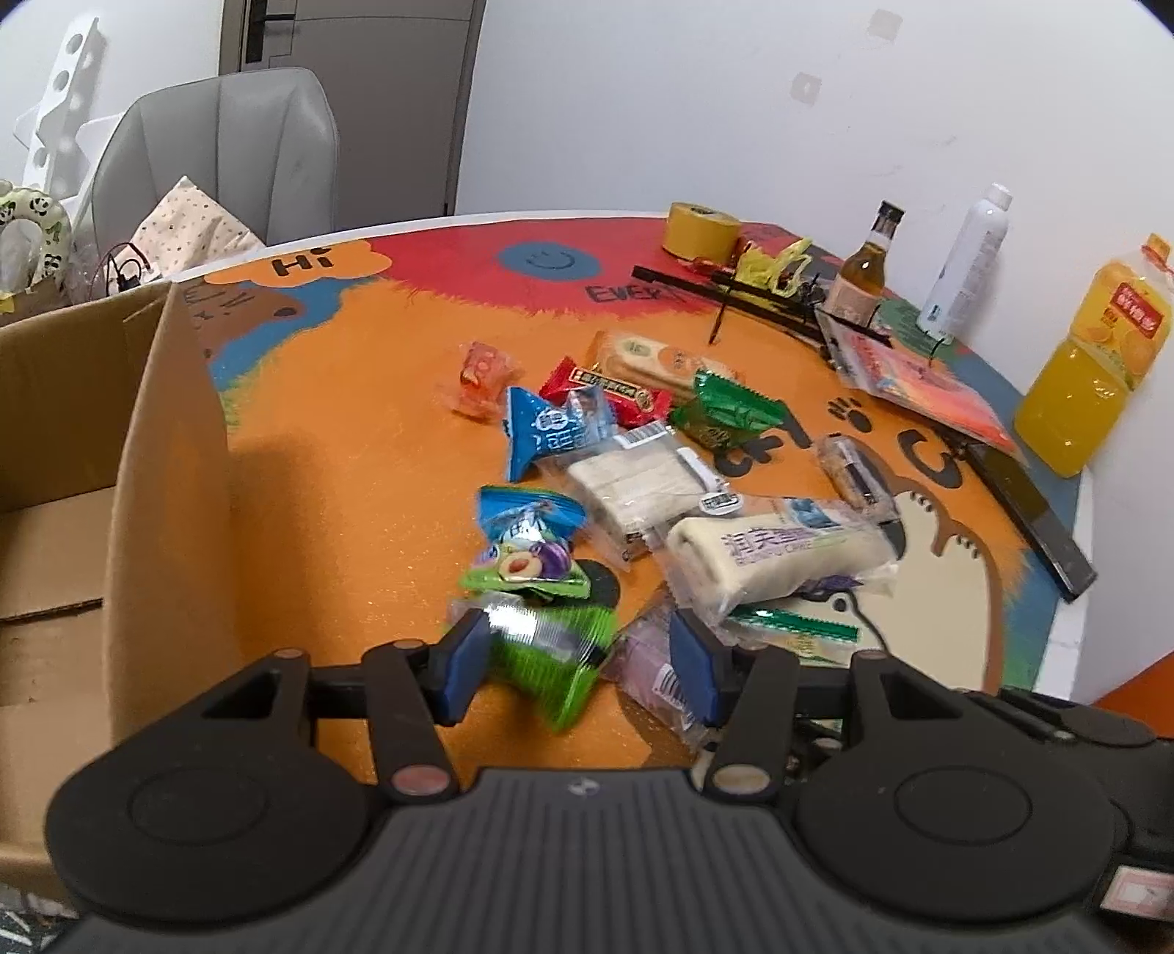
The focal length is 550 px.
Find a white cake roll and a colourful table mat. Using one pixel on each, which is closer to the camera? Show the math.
White cake roll: at (777, 557), depth ~ 20.5 cm
Colourful table mat: at (352, 456), depth ~ 25.7 cm
Comparison: 20.5 < 25.7
Answer: white cake roll
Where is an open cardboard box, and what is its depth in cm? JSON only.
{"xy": [169, 478], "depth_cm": 13.2}
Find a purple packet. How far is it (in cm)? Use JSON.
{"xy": [646, 672], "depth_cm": 18.7}
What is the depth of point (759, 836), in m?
0.049
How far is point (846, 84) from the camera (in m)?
0.635
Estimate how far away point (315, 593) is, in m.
0.201
